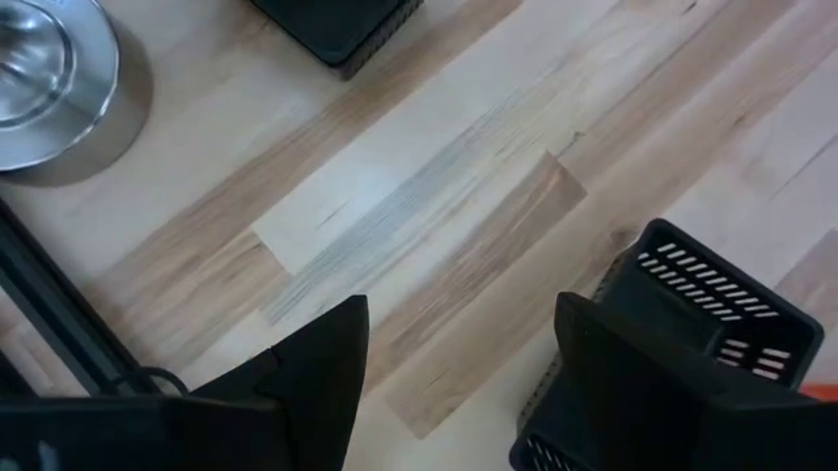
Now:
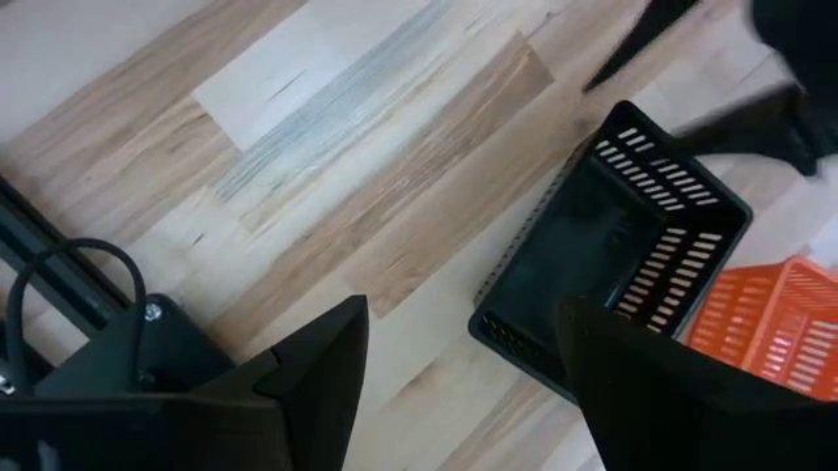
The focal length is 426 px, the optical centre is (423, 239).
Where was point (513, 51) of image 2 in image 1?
[545, 170]
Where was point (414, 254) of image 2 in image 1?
[454, 371]
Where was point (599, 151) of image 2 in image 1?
[639, 261]
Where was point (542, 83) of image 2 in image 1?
[575, 197]
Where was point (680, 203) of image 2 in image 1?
[736, 314]
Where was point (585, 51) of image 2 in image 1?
[617, 165]
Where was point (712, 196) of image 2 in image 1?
[771, 310]
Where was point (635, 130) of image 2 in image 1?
[674, 245]
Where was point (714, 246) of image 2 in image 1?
[782, 364]
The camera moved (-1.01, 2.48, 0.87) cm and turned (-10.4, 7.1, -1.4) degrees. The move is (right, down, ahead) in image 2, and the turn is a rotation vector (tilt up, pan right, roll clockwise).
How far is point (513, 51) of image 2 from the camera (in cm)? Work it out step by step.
Match in image 1: (545, 170)
Lens distortion: small
Without the rotation = (545, 170) rotated by (10.4, -7.1, 1.4) degrees = (496, 93)
Shift in y = 93 - 51 = 42 px
Pixels from centre = 93 - 239 = -146 px
Depth = (focal length × move down - pixels from centre × move ahead) / shift = (426 × 2.48 - (-146) × 0.87) / 42 = (1056.48 - (-127.02)) / 42 = 1183.5 / 42 = 28.2 cm
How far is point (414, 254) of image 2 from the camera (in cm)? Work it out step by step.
Match in image 1: (454, 371)
Lens distortion: small
Without the rotation = (454, 371) rotated by (10.4, -7.1, 1.4) degrees = (399, 290)
Shift in y = 290 - 254 = 36 px
Pixels from centre = 290 - 239 = 51 px
Depth = (focal length × move down - pixels from centre × move ahead) / shift = (426 × 2.48 - 51 × 0.87) / 36 = (1056.48 - 44.37) / 36 = 1012.11 / 36 = 28.1 cm
